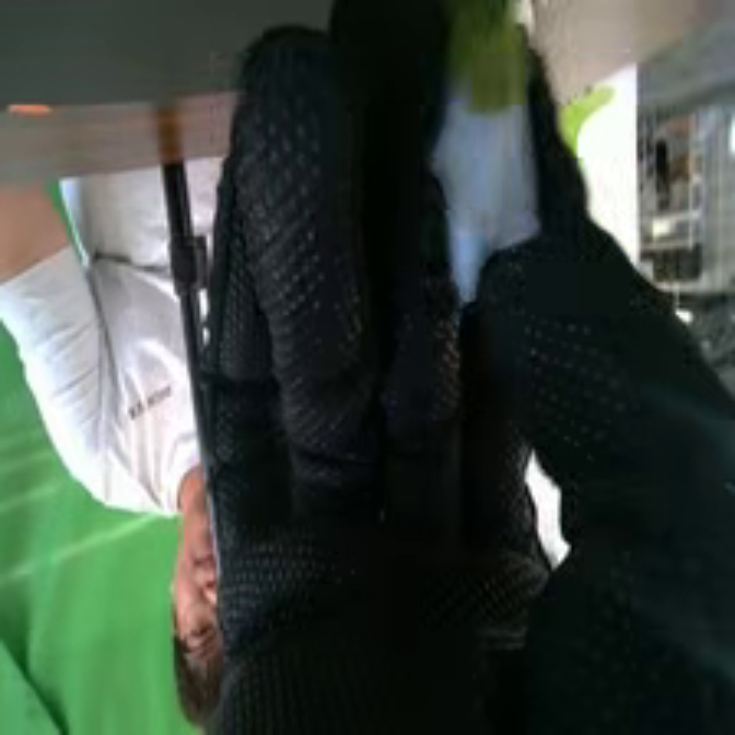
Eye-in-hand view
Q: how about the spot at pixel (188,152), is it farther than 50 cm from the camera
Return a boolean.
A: false
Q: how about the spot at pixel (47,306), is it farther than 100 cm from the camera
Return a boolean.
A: false
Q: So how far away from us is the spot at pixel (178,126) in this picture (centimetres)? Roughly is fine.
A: approximately 28 cm
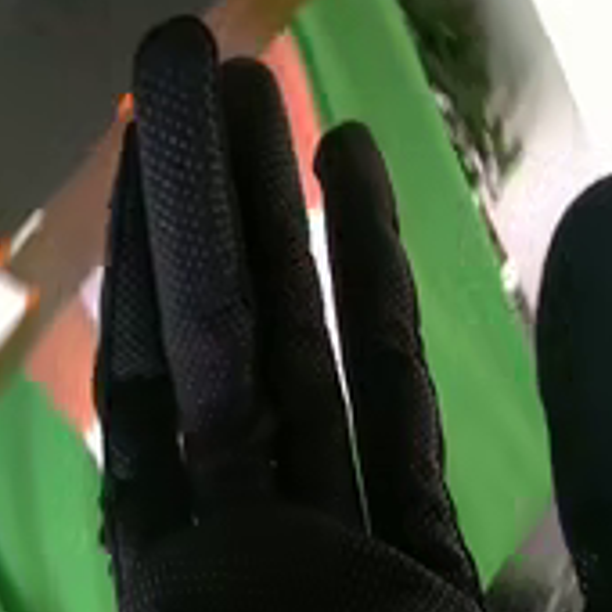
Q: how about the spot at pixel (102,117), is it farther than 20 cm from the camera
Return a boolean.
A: true
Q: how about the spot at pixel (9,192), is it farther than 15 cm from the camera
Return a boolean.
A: true
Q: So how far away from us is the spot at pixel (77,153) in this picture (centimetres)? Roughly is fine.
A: approximately 31 cm
